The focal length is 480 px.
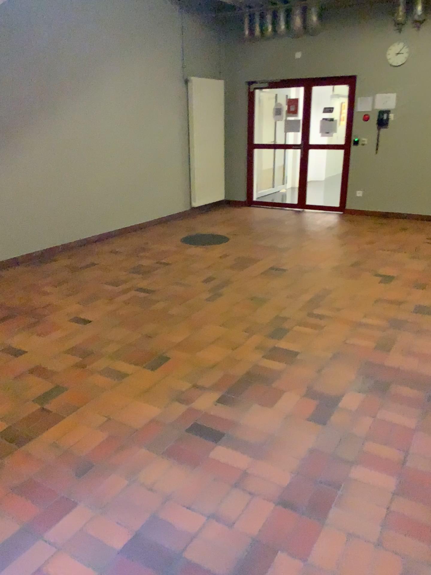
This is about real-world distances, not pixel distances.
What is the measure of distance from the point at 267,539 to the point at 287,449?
546 mm

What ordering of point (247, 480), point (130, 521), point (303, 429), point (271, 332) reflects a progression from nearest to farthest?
point (130, 521) < point (247, 480) < point (303, 429) < point (271, 332)

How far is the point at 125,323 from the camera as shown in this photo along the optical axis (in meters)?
3.76

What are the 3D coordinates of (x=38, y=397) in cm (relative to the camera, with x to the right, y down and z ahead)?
(-102, 67, 276)

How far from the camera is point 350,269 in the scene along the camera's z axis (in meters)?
4.98

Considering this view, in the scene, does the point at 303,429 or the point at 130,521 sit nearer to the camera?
the point at 130,521

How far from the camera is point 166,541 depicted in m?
1.79

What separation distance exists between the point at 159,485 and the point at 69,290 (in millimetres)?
2826

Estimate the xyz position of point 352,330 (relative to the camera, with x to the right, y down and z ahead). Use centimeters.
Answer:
(105, 37, 361)

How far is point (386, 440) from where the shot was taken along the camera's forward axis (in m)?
2.35

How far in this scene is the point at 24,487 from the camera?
6.80 ft

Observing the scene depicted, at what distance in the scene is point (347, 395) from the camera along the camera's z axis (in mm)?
2754

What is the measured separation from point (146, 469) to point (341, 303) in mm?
2498

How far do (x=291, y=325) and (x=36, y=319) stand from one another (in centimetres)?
206

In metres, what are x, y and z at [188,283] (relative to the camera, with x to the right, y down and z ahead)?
(-0.26, 0.02, 4.67)

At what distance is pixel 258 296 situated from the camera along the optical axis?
4.30 metres

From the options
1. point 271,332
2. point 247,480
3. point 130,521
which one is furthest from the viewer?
point 271,332

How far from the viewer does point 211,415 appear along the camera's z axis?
257cm

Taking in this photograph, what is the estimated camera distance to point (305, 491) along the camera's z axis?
2.03 meters

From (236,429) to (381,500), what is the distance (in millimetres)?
773

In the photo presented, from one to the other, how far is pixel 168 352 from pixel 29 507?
4.78 feet

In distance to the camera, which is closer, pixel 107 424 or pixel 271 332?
pixel 107 424
